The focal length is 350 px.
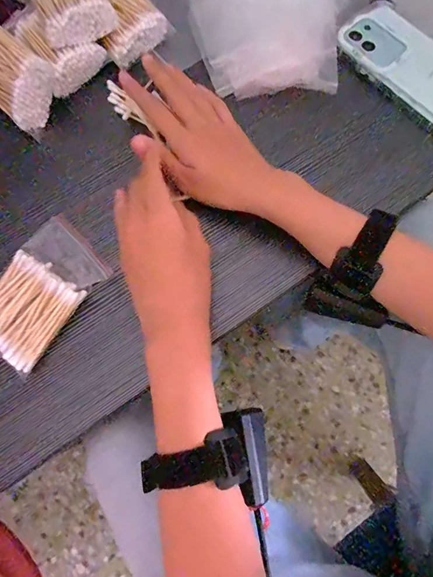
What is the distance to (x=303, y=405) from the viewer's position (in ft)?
2.43

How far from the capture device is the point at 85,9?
0.31m

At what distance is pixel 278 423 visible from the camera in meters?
0.73

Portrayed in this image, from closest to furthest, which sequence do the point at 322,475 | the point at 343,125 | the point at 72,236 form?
the point at 72,236
the point at 343,125
the point at 322,475

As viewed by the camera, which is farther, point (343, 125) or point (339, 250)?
point (343, 125)

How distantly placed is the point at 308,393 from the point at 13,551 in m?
0.57

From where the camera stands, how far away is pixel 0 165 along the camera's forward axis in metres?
0.36

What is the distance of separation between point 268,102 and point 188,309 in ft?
0.71

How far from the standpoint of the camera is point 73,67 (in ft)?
1.08

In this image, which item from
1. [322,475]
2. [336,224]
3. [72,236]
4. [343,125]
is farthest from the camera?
[322,475]

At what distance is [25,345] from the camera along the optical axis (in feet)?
0.90

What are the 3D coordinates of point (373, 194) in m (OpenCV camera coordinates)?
(0.144, -0.086, 0.324)

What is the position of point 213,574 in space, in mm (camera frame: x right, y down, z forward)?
(-2, 197, 241)

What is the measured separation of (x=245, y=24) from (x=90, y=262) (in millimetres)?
274

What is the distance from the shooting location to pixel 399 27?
1.149 feet

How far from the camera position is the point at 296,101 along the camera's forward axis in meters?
0.34

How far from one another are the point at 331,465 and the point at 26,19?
81.8 cm

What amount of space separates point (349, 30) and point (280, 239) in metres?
0.23

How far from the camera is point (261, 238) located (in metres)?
0.30

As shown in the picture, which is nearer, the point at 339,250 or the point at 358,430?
the point at 339,250

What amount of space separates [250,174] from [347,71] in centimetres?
15.8

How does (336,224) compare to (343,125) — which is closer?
(336,224)

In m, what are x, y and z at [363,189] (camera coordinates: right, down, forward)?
(0.135, -0.090, 0.326)
